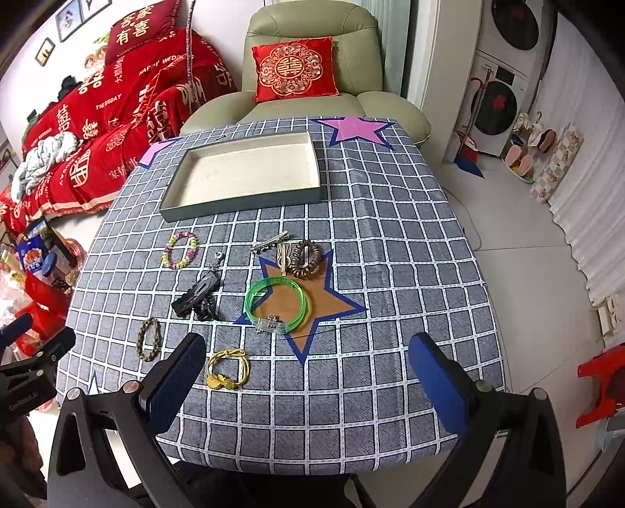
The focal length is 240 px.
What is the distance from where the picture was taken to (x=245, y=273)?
33.4 cm

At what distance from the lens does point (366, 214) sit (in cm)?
38.3

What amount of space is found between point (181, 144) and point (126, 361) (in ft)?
1.923

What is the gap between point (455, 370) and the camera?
2.85 inches

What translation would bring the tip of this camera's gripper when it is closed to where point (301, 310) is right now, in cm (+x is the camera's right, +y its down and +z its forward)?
(-0.7, 1.7, 16.1)

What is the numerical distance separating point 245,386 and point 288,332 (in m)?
0.087

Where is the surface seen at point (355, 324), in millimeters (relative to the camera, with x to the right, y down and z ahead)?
(61, 71, 291)

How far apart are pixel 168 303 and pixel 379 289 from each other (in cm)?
30.4

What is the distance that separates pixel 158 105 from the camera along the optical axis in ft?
2.455

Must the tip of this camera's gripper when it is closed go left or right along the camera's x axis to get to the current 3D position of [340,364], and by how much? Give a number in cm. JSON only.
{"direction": "right", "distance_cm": 3.9}

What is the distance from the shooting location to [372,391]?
247 millimetres

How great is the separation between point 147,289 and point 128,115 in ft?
5.540

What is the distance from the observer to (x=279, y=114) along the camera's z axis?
826 mm

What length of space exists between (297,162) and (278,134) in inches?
3.70

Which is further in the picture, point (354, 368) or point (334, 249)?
point (334, 249)

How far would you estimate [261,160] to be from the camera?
472 mm

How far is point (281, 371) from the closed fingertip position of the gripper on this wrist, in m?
0.164

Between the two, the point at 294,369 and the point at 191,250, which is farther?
the point at 191,250

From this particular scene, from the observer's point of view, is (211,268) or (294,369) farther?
(211,268)

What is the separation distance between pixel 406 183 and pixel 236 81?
167.0 cm

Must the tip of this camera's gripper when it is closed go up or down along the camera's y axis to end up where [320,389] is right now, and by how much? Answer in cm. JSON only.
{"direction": "down", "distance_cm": 10.4}

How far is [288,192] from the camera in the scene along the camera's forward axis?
37.2cm

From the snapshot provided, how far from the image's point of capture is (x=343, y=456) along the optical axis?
206 millimetres

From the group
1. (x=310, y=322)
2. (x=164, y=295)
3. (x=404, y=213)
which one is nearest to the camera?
(x=310, y=322)

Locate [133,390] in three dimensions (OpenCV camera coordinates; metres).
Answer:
(-0.062, 0.044, 0.061)

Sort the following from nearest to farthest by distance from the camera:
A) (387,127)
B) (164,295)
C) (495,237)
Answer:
1. (164,295)
2. (387,127)
3. (495,237)

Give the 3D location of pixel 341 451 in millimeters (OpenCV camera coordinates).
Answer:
(40, 207, 210)
